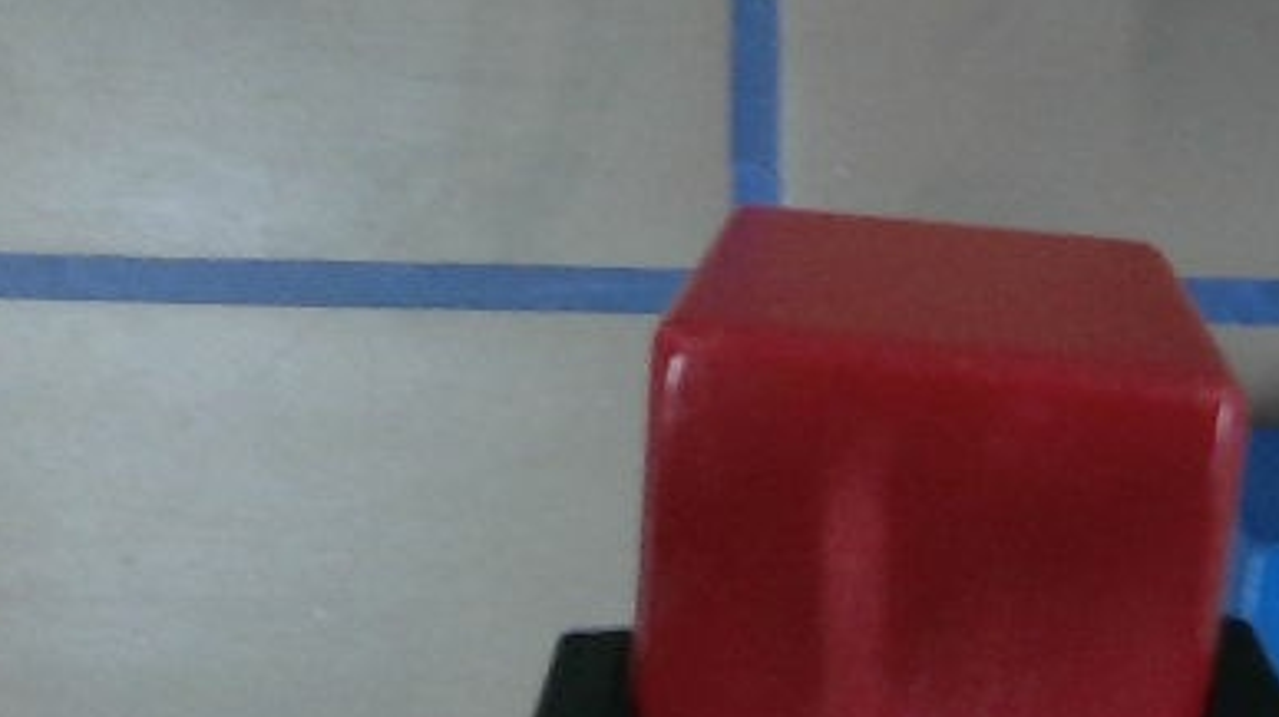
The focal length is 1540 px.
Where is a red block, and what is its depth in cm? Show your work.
Position in the image: (943, 467)
Edges: (645, 520), (1219, 587)
Size in the image = √((1219 − 645)² + (587 − 520)²) = 578 px
Actual size ≈ 4.8 cm
Depth = focal length × actual size / size in the image = 1540 × 4.8 / 578 = 12.8 cm
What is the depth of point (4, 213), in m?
0.309
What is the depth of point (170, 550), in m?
0.328
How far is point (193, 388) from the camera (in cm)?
31.8
